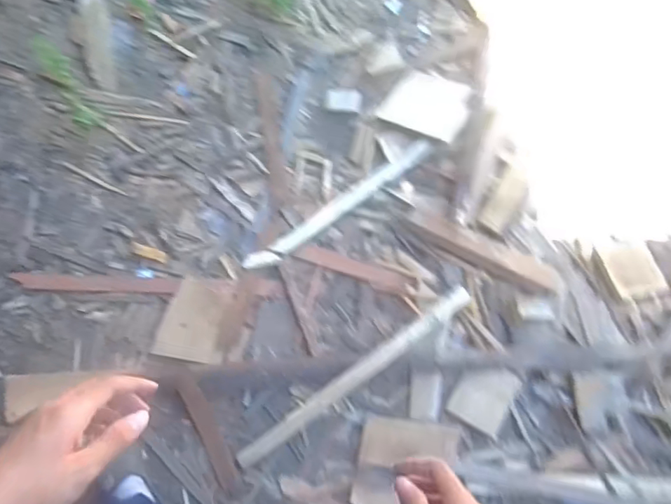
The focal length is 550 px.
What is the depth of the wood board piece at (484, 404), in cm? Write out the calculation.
Endpoints: (504, 369), (473, 428)
True size ≈ 17.3 cm
Size in pixels = sqrt((504 - 473)^2 + (428 - 369)^2) = 67 px
Distance from the camera = focal length * true size / size in pixels = 550 * 17.3 / 67 = 142.0 cm
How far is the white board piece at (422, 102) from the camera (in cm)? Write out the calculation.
Endpoints: (386, 95), (466, 123)
True size ≈ 26.2 cm
Size in pixels = sqrt((466 - 386)^2 + (123 - 95)^2) = 85 px
Distance from the camera = focal length * true size / size in pixels = 550 * 26.2 / 85 = 169.5 cm
